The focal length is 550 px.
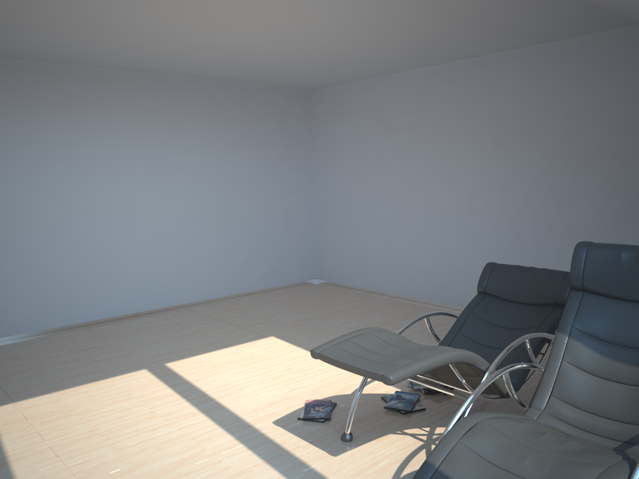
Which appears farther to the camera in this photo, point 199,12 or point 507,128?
point 507,128

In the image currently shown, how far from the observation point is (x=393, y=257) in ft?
24.4

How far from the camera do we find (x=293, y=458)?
3.30 m

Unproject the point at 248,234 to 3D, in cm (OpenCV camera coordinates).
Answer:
(-100, -7, 780)

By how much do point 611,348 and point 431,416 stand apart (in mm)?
1355

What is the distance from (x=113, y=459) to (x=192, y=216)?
4225 millimetres

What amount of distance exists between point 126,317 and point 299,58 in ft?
12.1

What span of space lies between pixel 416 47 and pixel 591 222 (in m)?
2.47

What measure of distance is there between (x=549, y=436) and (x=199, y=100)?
19.6 ft

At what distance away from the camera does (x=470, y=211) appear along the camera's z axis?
646 cm

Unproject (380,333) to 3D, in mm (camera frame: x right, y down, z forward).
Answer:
(375, 573, 3378)

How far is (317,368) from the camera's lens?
4.80 meters

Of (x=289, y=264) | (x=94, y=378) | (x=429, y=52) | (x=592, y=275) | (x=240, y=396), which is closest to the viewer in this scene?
(x=592, y=275)

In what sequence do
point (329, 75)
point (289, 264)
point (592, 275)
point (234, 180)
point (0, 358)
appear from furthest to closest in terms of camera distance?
point (289, 264)
point (234, 180)
point (329, 75)
point (0, 358)
point (592, 275)

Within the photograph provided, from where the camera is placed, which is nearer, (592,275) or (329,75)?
(592,275)

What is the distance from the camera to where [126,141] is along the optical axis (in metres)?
6.56

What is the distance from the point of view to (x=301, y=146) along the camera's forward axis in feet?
27.3

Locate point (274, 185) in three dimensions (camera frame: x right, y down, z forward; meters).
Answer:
(-0.65, -0.78, 8.03)

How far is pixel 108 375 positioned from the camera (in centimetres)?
476

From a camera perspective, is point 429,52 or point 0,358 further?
point 429,52

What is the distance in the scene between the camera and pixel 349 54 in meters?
5.90

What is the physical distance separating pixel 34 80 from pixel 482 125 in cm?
489

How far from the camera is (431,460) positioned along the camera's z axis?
2.33 m
